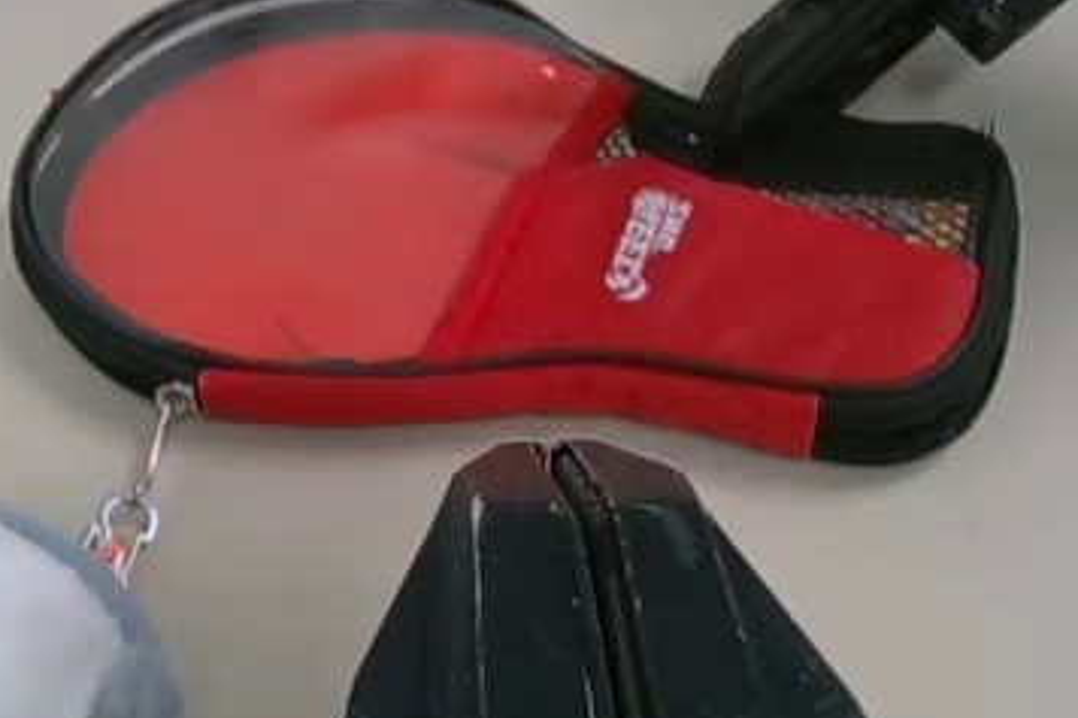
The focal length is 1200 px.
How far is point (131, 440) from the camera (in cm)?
29.4
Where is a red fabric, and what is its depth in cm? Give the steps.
Position in the image: (770, 419)
Endpoints: (201, 378), (814, 418)
Size in the image = sqrt((814 - 201)**2 + (418 - 378)**2) = 614 px
Physical size ~ 14.3 cm
Depth = focal length * physical size / size in the image = 1200 * 14.3 / 614 = 27.9 cm
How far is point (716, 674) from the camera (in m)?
0.065
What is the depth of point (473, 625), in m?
0.068
